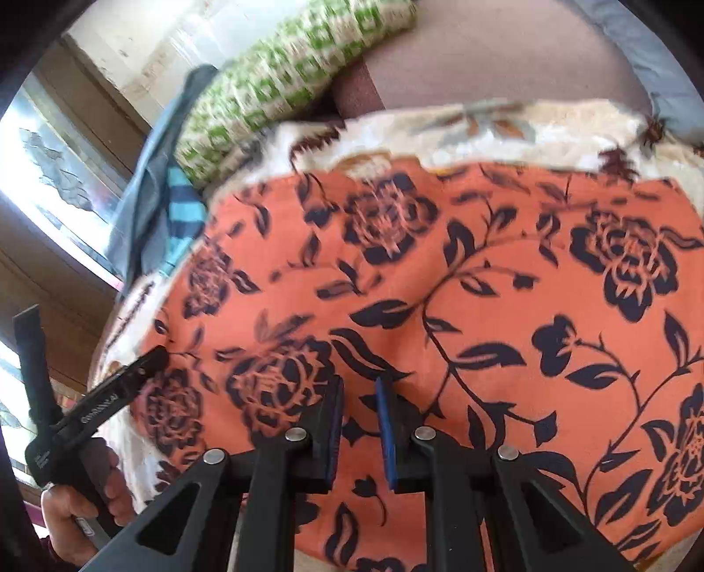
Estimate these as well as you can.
How far from the camera would you say the orange garment near 440,286 is, in inches? Roughly is fine. -> Its depth is about 5 inches.
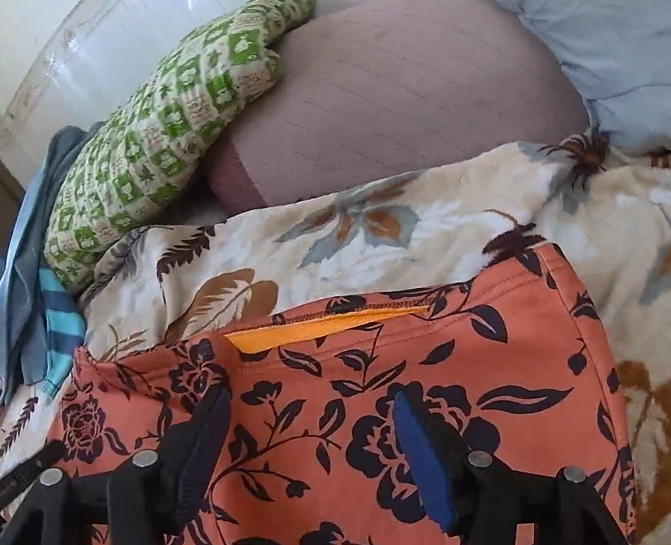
How far from the camera would you say the bright orange strip near 326,328 is, in inches? Roughly is fine. -> Its depth is about 9 inches.
